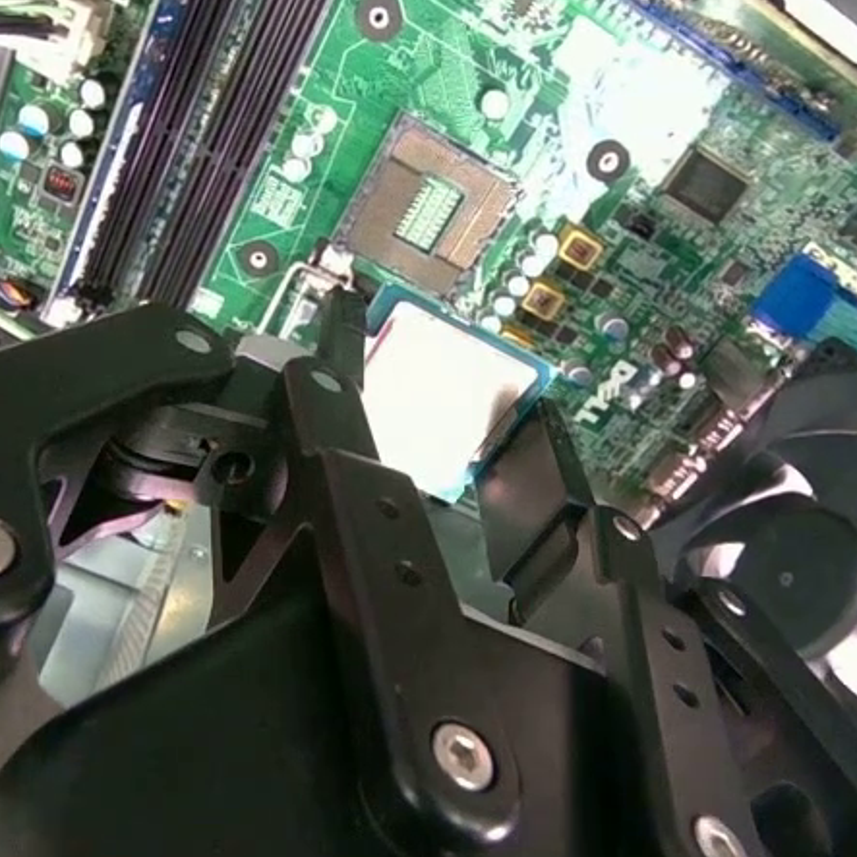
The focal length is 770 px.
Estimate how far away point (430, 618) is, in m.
0.075
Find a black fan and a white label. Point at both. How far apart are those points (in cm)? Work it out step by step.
Black fan: pixel (850, 513), depth: about 17.3 cm
White label: pixel (608, 389), depth: about 25.7 cm
Difference across the image: about 4.5 cm
Depth difference = 25.7 - 17.3 = 8.4 cm
Straight-line distance = sqrt(difference across the image^2 + depth difference^2) = sqrt(4.5^2 + 8.4^2) = 9.5 cm
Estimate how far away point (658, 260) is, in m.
0.233
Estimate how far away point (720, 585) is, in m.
0.119
